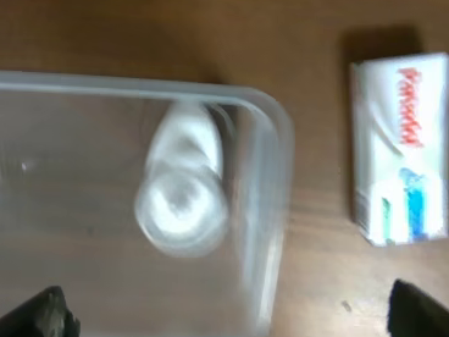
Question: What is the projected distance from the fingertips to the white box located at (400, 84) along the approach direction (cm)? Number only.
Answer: 17

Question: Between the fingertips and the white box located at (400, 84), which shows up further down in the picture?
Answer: The fingertips

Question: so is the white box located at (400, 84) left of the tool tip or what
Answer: No

